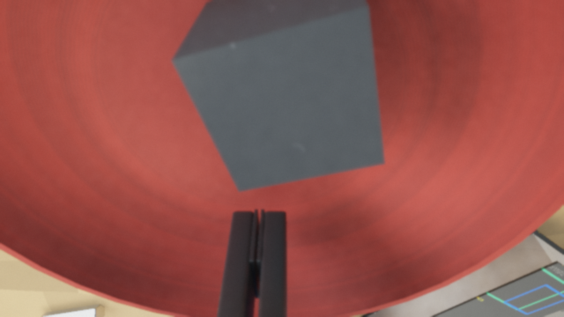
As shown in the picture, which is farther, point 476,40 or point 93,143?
point 93,143

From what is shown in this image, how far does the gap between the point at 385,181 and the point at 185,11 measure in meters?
0.08

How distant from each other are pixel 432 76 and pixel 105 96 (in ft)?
0.32

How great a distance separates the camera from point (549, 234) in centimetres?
15.2

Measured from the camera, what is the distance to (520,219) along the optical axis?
95 mm

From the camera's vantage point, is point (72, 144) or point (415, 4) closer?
point (415, 4)

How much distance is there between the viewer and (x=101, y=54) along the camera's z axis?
0.10 m

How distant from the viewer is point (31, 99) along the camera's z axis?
9.4cm

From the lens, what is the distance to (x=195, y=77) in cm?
6.1

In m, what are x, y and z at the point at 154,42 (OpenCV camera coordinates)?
(-0.035, -0.032, 0.092)

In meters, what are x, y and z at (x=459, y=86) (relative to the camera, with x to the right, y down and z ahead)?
(0.049, -0.020, 0.092)

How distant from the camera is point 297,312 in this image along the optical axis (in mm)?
134

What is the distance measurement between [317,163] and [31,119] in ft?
0.28

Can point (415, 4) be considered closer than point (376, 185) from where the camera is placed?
Yes

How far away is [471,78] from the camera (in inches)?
3.51

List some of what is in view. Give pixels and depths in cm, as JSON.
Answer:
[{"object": "bowl", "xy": [168, 199], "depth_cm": 12.8}, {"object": "block", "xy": [285, 87], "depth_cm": 6.2}]

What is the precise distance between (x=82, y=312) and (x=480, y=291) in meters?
0.21

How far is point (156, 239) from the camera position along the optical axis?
0.13 meters
